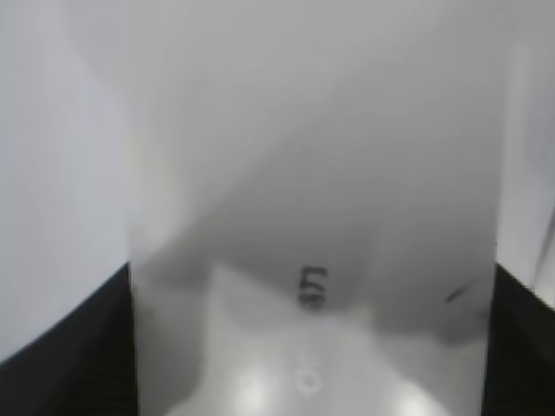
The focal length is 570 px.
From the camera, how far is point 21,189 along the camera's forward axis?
217 millimetres

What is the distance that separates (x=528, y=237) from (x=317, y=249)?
0.14 m

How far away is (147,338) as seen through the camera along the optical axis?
10.5cm

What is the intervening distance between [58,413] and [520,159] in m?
0.17

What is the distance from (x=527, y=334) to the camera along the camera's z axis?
0.09 metres

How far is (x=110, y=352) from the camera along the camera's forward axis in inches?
3.67

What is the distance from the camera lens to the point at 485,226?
0.315 feet

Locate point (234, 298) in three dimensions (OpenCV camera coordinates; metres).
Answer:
(-0.007, 0.015, 0.101)

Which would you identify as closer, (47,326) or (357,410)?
(357,410)

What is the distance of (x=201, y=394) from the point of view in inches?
4.18

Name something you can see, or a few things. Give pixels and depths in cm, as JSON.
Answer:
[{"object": "eraser", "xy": [316, 202], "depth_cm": 9.6}]

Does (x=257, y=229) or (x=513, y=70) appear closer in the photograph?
(x=257, y=229)

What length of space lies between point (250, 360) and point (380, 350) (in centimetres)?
2.3

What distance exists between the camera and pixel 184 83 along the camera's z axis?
3.73 inches

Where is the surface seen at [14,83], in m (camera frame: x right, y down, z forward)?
(-0.091, -0.043, 0.204)

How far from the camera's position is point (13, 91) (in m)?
0.20

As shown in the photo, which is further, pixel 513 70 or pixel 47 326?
pixel 47 326
